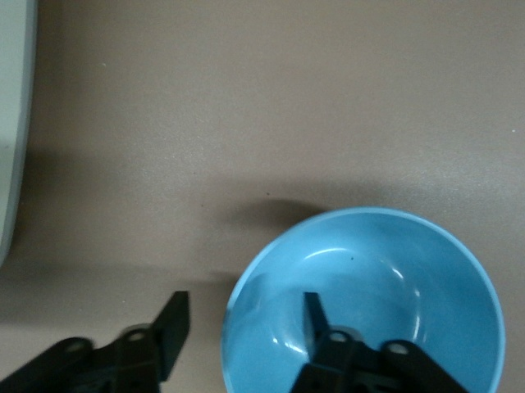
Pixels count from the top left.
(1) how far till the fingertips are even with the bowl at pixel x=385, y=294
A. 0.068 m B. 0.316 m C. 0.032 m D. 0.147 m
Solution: C
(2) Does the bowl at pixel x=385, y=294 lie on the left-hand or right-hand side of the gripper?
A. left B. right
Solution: B
